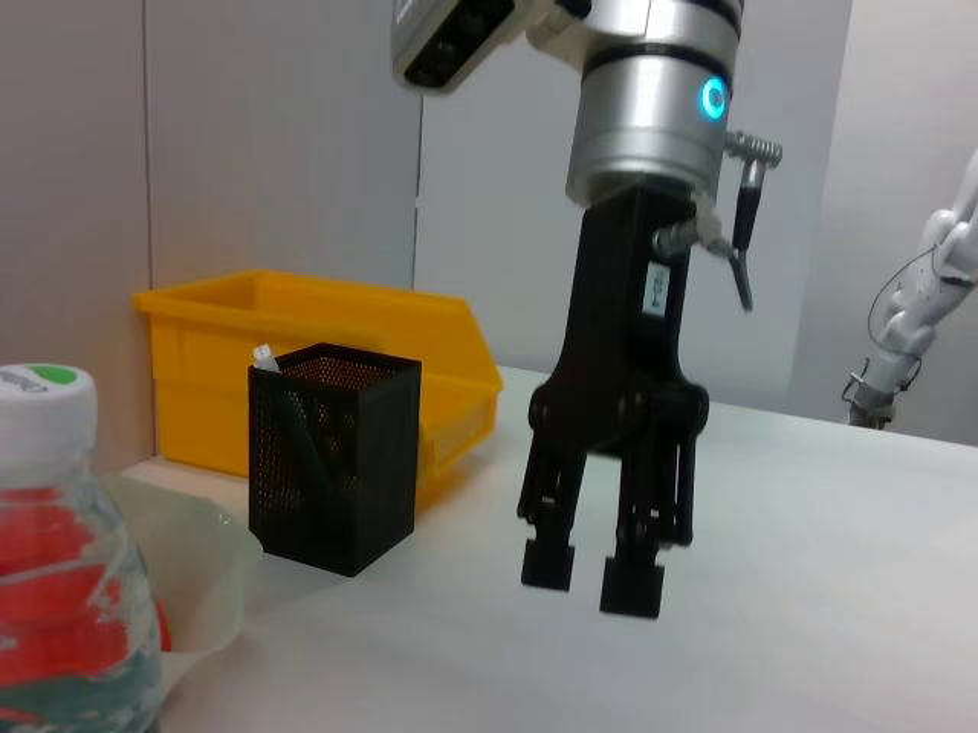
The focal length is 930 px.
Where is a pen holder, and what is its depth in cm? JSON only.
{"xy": [333, 460], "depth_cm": 49.8}
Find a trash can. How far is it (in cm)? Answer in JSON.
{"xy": [307, 338], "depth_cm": 58.1}
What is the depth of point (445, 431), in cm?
59.8
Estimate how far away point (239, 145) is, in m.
0.703
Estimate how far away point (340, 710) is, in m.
0.399
